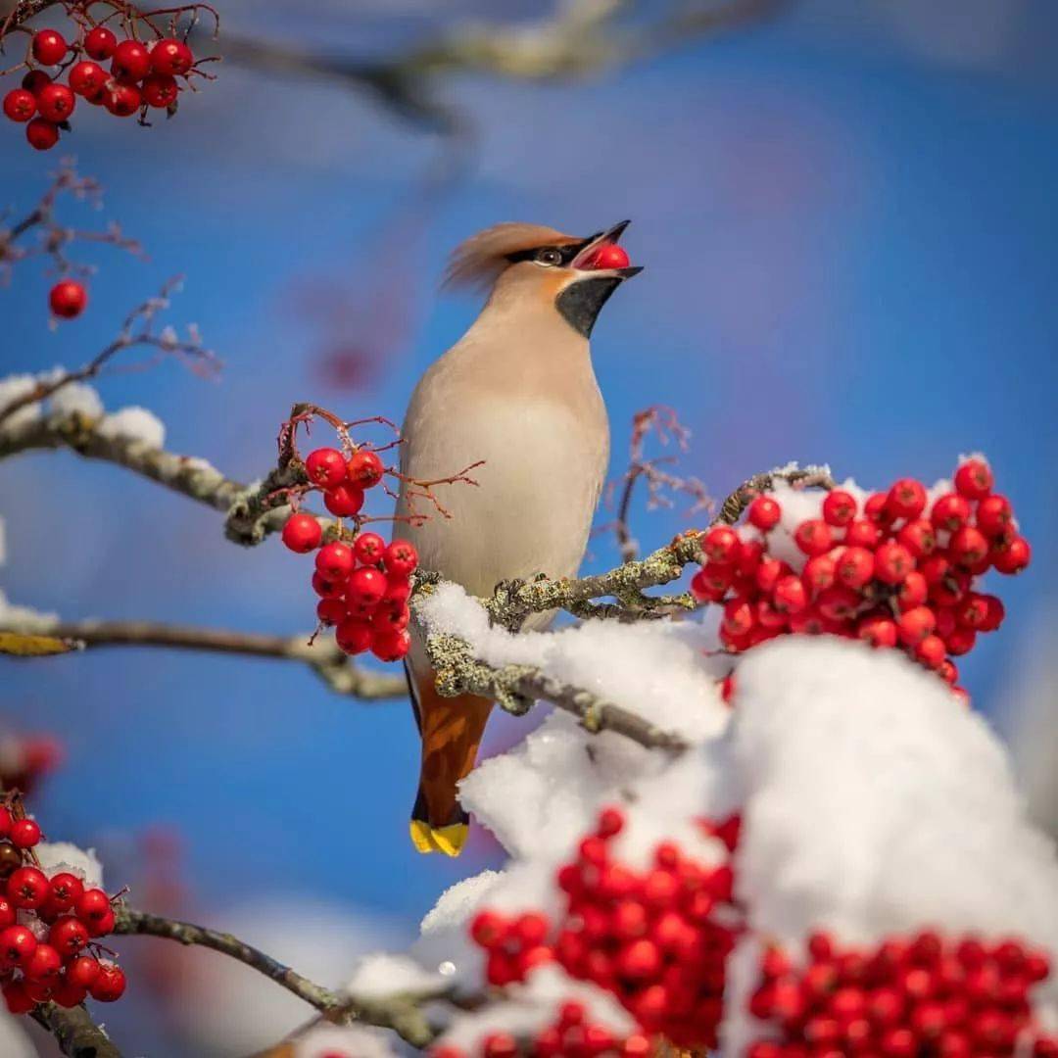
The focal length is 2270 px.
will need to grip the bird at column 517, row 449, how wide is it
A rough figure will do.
about 55 mm
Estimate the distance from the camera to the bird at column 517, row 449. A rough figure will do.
about 595 mm
